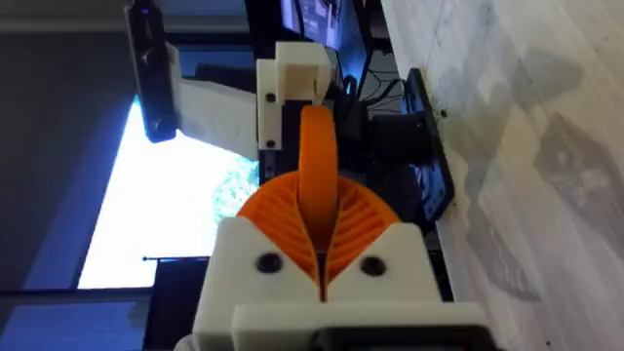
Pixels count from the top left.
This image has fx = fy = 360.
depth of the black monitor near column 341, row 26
About 107.7 cm
